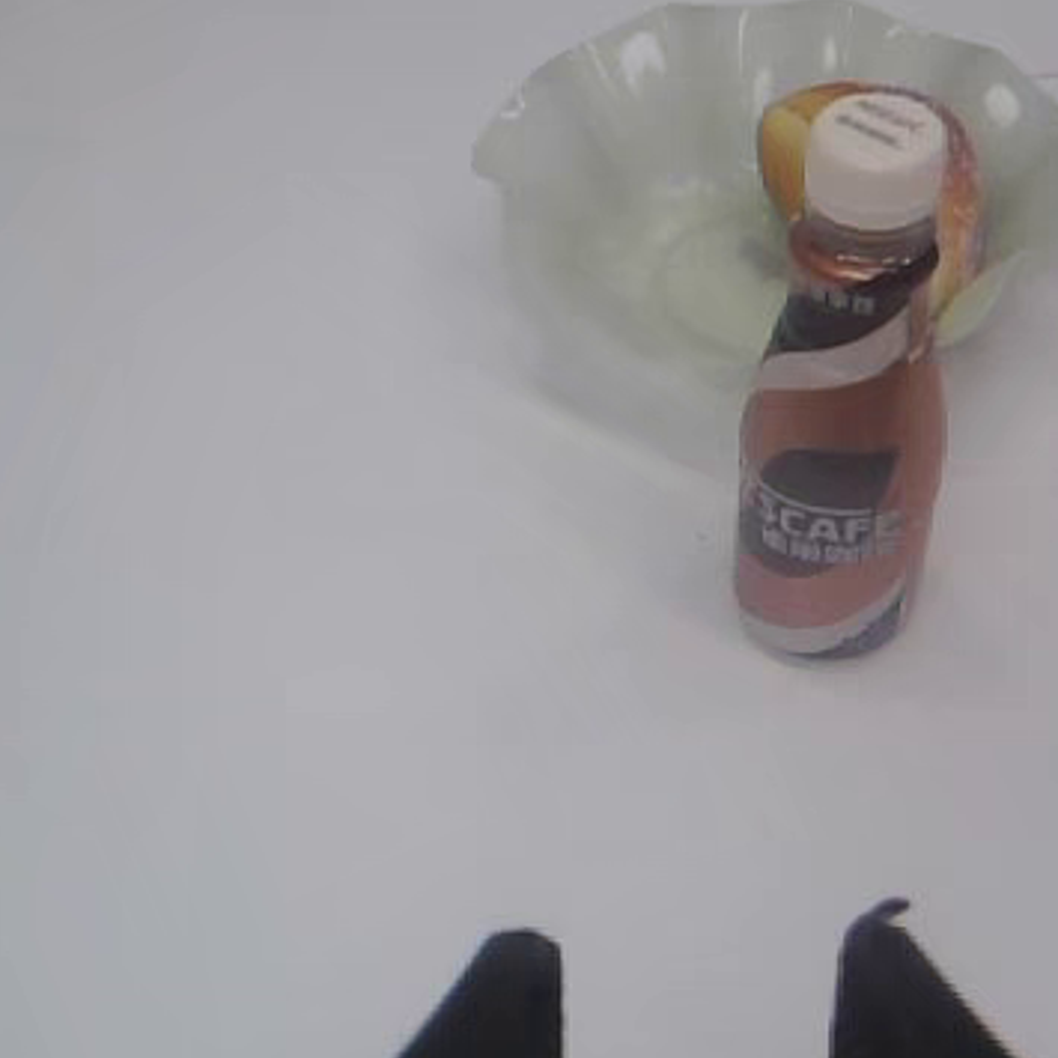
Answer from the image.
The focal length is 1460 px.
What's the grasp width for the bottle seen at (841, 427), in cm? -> 5 cm.
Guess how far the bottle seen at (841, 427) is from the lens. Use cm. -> 38 cm.
